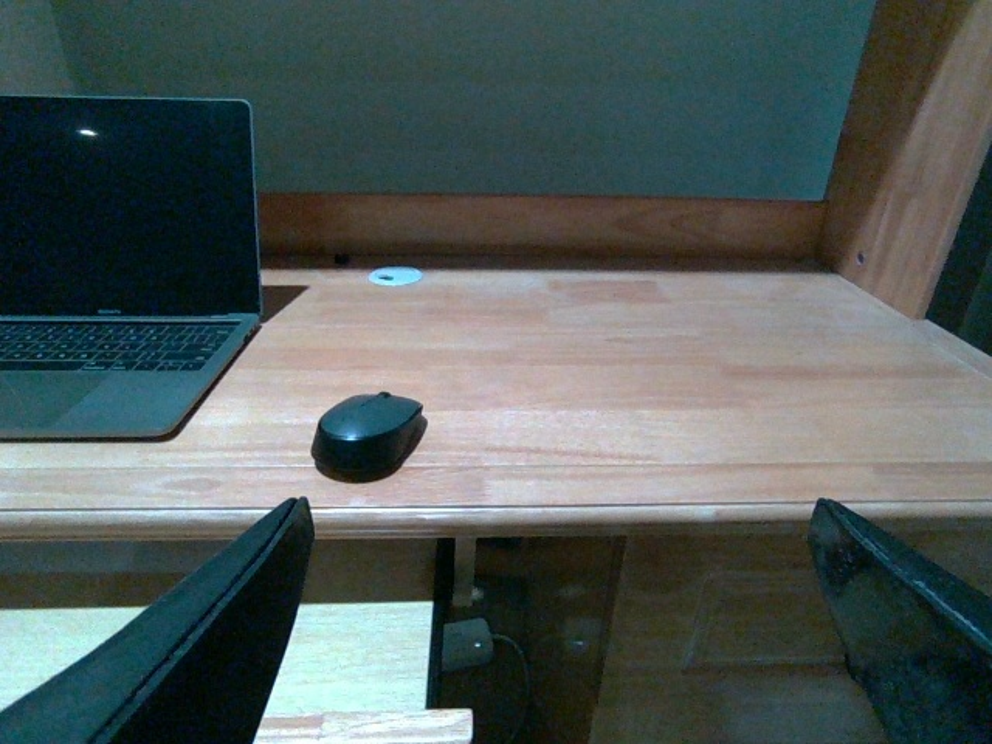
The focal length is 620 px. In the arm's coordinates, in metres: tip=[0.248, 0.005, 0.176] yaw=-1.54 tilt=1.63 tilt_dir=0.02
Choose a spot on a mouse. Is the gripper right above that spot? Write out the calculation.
Mouse: pixel (369, 436)
Spot straight below the gripper: below the picture
Offset right in the picture ~ -0.087 m
Offset up in the picture ~ 0.236 m
Picture right, in the arm's axes = (cos(yaw), sin(yaw)) = (cos(-1.54), sin(-1.54)) = (0.031, -1.000)
Picture up, in the arm's axes = (-sin(yaw), cos(yaw)) = (1.000, 0.031)
Move = offset right * picture right + offset up * picture up = -0.087 * (0.031, -1.000) + 0.236 * (1.000, 0.031) = (0.233, 0.094) m
Goal = tip + move = (0.248, 0.005) + (0.233, 0.094) = (0.481, 0.099) m
Length of the move = sqrt(0.233**2 + 0.094**2) = 0.251 m
Lined up (within 0.02 m)? 0.251 >= 0.02, so no
